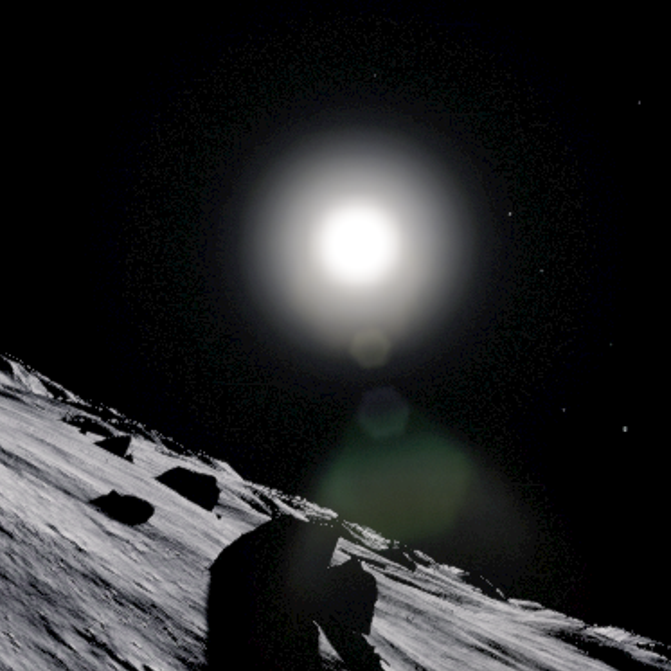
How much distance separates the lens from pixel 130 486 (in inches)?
2275

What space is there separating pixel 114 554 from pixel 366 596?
2816 cm

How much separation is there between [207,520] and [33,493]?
42.3 metres

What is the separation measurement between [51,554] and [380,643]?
57670mm

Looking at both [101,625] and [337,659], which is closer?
[101,625]

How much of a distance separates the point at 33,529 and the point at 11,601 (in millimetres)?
7658

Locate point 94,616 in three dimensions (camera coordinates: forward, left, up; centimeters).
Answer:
(1863, 775, -921)

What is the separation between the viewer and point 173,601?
2542cm

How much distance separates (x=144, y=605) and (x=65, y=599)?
4900mm

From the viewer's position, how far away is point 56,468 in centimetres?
4210

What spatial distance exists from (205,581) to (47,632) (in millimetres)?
17358

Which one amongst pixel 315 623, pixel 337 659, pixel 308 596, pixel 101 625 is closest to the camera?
pixel 101 625

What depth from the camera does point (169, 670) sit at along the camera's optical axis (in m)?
18.3

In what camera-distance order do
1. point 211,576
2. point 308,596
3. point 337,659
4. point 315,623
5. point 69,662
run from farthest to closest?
1. point 315,623
2. point 308,596
3. point 211,576
4. point 337,659
5. point 69,662

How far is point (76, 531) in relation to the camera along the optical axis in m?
27.1

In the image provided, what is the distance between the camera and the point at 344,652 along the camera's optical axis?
115 ft

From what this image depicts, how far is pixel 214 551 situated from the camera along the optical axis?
1800 inches

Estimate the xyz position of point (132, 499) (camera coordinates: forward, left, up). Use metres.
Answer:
(40.65, 14.06, -11.72)

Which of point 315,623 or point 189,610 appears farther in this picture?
point 315,623

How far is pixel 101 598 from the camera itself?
67.3 ft

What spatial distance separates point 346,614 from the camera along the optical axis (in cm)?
4769

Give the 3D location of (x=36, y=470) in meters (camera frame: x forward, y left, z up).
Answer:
(36.94, 18.53, -8.70)
